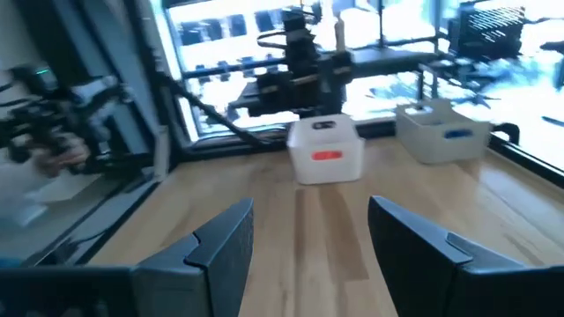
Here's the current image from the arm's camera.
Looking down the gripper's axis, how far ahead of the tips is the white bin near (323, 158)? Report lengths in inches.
Estimated 15.5 inches.

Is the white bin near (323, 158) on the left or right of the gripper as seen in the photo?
Should be right.

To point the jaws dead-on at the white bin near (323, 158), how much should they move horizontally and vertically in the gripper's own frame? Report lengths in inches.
Move 2.2 inches right and 5.0 inches down.

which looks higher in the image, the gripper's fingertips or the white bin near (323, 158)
In the image, the white bin near (323, 158) appears higher than the gripper's fingertips.

